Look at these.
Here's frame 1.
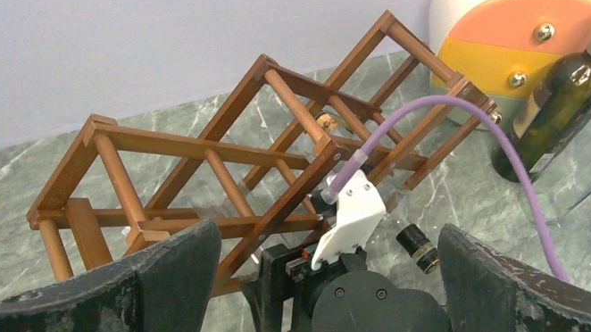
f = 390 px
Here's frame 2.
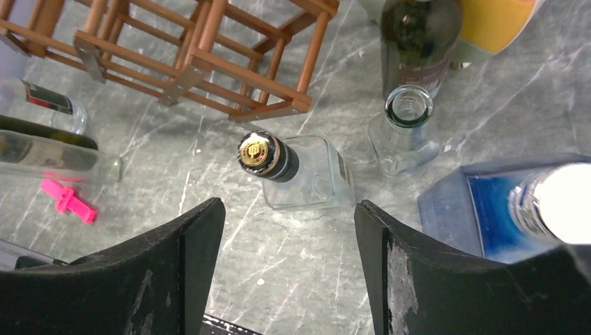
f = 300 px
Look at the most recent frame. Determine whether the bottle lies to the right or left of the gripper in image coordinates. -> right
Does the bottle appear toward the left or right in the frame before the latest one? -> right
